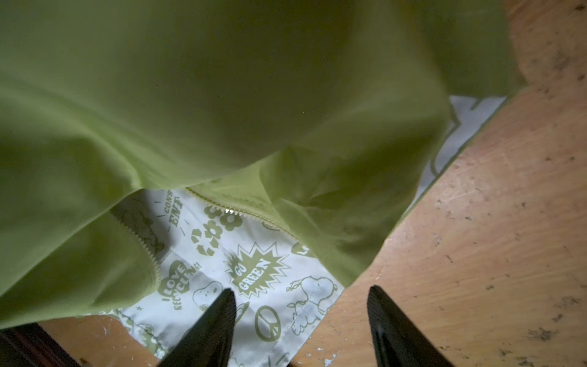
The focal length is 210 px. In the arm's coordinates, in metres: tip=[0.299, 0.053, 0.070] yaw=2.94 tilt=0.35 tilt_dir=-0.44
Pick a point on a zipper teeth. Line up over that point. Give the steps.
Zipper teeth: pixel (247, 214)
Going straight down, the gripper lands at: (324, 222)
Gap right in the image ≈ -0.058 m
Gap up in the image ≈ 0.000 m
Image right, in the arm's axes = (cos(yaw), sin(yaw)) = (cos(2.94), sin(2.94)) = (-0.980, 0.200)
Image up, in the arm's axes = (-sin(yaw), cos(yaw)) = (-0.200, -0.980)
Move = gap right × image right + gap up × image up = -0.058 × (-0.980, 0.200) + 0.000 × (-0.200, -0.980) = (0.057, -0.012) m
New position = tip + move = (0.299, 0.053) + (0.057, -0.012) = (0.356, 0.041) m
Length of the move = √(0.057² + (-0.012)²) = 0.058 m
Lined up before moving (within 0.02 m)? 0.058 ≥ 0.02, so no
